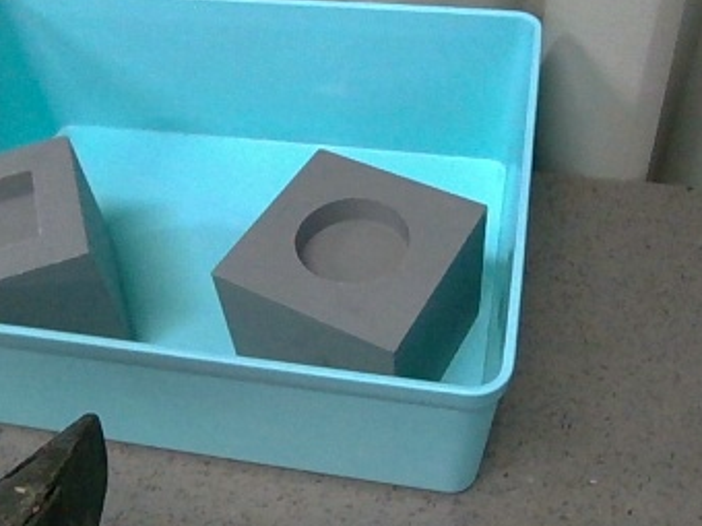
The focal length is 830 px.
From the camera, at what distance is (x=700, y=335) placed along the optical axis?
1.343ft

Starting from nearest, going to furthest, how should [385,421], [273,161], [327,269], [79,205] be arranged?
[385,421] < [327,269] < [79,205] < [273,161]

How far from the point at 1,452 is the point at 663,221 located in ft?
1.212

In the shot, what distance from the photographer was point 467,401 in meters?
0.285

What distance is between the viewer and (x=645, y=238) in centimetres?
45.5

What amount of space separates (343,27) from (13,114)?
214mm

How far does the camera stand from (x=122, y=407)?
35.3cm

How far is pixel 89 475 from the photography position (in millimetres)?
94

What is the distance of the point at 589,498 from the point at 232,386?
6.47 inches

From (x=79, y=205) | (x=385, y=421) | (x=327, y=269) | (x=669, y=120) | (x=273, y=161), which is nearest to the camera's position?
(x=385, y=421)

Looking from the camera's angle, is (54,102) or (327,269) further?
(54,102)

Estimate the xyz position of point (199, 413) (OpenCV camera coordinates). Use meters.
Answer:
(-0.063, 0.063, 0.343)

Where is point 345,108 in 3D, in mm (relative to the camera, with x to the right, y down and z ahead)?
(-3, -94, 497)

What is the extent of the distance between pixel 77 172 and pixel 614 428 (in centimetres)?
28.9

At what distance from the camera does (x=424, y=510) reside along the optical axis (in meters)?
0.360

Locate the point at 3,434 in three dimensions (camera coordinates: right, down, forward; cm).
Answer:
(-16.9, 8.3, 40.1)

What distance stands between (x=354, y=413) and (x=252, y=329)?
0.074 metres

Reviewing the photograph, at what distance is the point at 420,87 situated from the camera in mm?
475

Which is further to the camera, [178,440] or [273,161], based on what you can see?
[273,161]

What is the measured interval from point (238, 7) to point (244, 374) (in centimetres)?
24.6

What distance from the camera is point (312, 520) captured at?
361 millimetres

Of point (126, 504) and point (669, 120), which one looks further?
point (669, 120)

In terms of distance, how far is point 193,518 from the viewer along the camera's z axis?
1.202 feet
